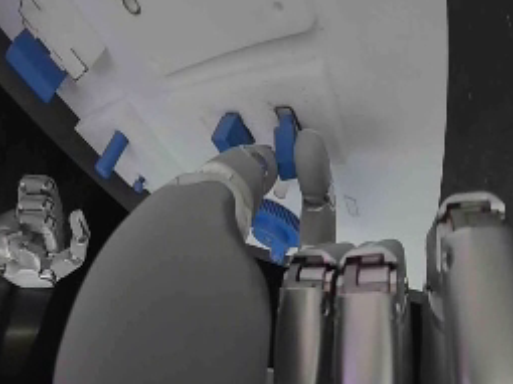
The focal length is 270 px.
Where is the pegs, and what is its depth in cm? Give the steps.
Position in the image: (232, 127)
Edges: (212, 141), (246, 124)
Size in pixels = sqrt((246 - 212)**2 + (141 - 124)**2) = 38 px
Actual size ~ 2.1 cm
Depth = focal length * actual size / size in pixels = 270 * 2.1 / 38 = 14.9 cm
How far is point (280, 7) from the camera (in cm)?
9.5
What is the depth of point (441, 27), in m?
0.080
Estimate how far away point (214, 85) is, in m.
0.143
